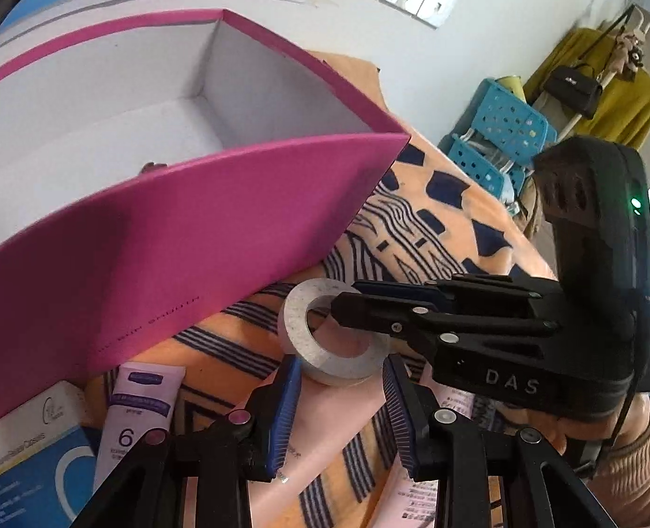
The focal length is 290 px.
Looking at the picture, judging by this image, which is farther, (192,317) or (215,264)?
(192,317)

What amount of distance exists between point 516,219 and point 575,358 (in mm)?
1015

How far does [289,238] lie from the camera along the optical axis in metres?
0.128

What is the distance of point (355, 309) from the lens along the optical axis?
5.48 inches

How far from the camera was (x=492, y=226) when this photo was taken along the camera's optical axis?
312 millimetres

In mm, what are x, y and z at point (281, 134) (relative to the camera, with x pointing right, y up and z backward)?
(-30, 89, -183)

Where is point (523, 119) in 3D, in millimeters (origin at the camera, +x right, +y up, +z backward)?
(506, 394, -555)

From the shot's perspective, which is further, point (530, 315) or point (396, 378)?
point (530, 315)

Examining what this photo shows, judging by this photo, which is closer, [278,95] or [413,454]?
[413,454]

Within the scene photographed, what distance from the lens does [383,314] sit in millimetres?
132

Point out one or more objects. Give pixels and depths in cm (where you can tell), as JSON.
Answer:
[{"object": "grey-white tape roll", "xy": [328, 334], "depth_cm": 15.1}, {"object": "blue-white carton", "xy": [27, 470]}, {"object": "open pink box", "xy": [178, 221], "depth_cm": 7.2}, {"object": "purple-white tube", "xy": [138, 409], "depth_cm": 9.0}, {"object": "blue basket rack", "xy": [497, 136], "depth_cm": 64.3}]

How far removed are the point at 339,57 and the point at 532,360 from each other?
42.2 centimetres

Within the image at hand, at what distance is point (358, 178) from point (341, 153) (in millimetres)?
25

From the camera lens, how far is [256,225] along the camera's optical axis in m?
0.100

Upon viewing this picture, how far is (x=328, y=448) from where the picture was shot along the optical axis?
0.352 ft

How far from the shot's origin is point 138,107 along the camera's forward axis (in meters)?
0.211

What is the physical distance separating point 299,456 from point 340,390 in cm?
4.0

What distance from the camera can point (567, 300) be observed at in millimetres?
113
